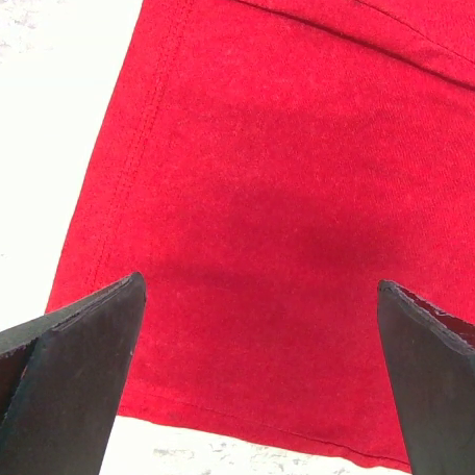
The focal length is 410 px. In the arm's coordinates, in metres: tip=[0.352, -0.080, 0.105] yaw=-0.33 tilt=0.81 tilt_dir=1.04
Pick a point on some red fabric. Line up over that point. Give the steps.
Red fabric: at (308, 143)
Where the gripper would land: (234, 254)
Error right in the picture: about 0.043 m
Error up in the picture: about 0.066 m
Picture right, in the arm's axes = (cos(yaw), sin(yaw)) = (cos(-0.33), sin(-0.33)) = (0.946, -0.324)
Picture up, in the arm's axes = (-sin(yaw), cos(yaw)) = (0.324, 0.946)
Move = error right * picture right + error up * picture up = 0.043 * (0.946, -0.324) + 0.066 * (0.324, 0.946) = (0.062, 0.049) m
New position = tip + move = (0.352, -0.080) + (0.062, 0.049) = (0.414, -0.031) m
Distance to move = sqrt(0.062^2 + 0.049^2) = 0.079 m
Already lined up (within 0.02 m)? 0.079 >= 0.02, so no
